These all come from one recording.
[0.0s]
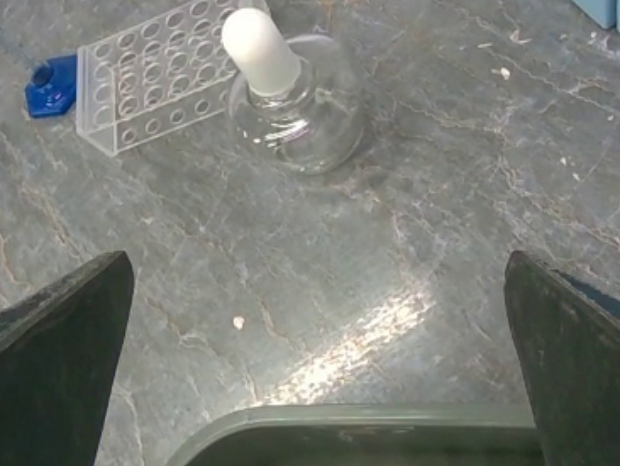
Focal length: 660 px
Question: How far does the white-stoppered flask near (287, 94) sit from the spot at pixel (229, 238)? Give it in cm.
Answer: 9.8 cm

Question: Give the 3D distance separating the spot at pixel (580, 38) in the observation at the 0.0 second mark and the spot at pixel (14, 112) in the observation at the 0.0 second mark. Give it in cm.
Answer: 41.1 cm

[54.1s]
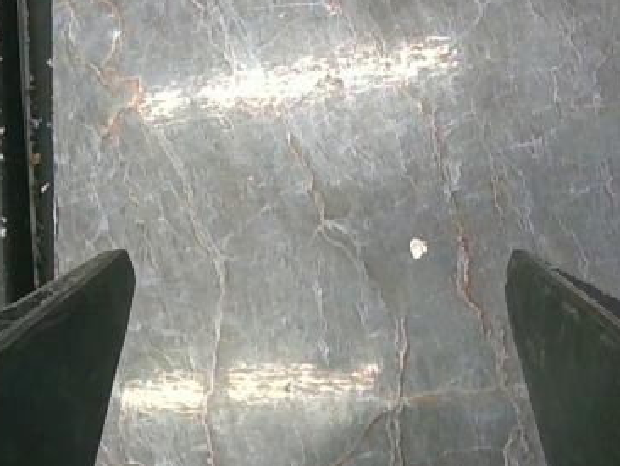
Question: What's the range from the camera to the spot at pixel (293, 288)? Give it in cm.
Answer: 25.3 cm

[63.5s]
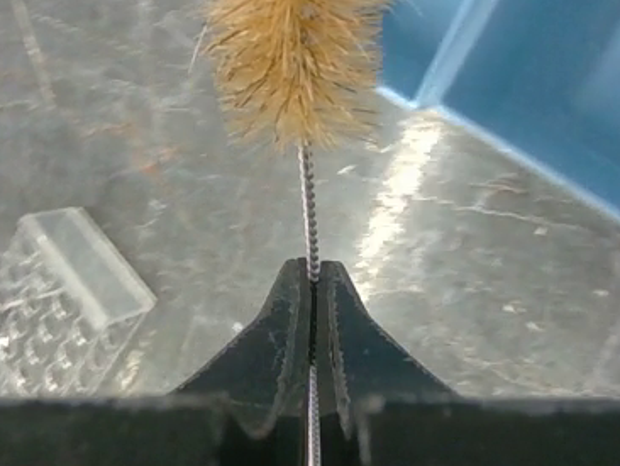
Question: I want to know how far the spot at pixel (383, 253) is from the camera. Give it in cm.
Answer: 28.0 cm

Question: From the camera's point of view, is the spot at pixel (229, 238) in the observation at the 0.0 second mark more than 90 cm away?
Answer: No

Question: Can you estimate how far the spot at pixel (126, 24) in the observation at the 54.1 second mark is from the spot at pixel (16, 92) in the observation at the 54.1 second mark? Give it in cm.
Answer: 5.9 cm

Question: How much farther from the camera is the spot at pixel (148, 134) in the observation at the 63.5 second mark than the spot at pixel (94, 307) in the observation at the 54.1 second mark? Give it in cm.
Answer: 20.8 cm

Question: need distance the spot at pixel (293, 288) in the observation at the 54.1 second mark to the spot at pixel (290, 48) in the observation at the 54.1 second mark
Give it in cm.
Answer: 9.3 cm

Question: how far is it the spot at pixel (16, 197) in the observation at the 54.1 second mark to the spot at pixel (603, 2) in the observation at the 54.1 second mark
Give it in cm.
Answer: 24.7 cm

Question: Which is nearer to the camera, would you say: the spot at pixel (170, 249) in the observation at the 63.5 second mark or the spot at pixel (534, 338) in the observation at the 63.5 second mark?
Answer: The spot at pixel (534, 338) in the observation at the 63.5 second mark

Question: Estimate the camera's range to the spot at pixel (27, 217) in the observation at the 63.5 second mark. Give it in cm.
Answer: 34.5 cm

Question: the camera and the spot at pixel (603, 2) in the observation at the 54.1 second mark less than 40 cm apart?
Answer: Yes

